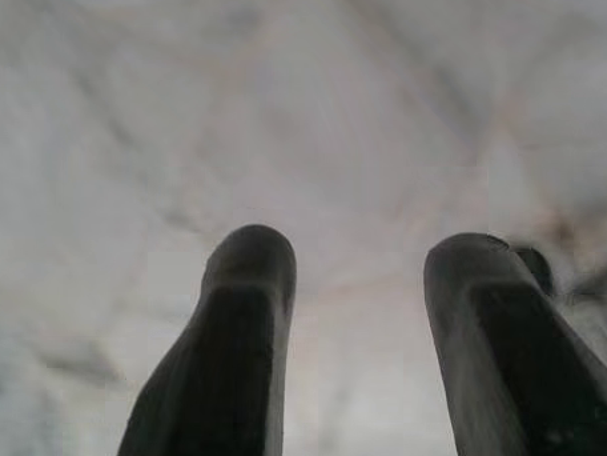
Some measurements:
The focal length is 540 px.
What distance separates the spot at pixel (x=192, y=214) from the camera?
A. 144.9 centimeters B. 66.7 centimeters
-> B
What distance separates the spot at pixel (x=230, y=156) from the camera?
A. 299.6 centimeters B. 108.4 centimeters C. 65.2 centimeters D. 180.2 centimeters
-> C
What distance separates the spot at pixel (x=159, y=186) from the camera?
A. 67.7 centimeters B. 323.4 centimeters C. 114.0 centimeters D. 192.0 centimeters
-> A
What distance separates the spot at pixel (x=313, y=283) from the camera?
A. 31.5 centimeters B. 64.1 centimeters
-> B
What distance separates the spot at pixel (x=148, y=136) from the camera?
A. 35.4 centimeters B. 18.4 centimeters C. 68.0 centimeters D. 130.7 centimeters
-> C
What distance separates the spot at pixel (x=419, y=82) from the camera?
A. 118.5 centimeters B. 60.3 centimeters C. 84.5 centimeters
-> B
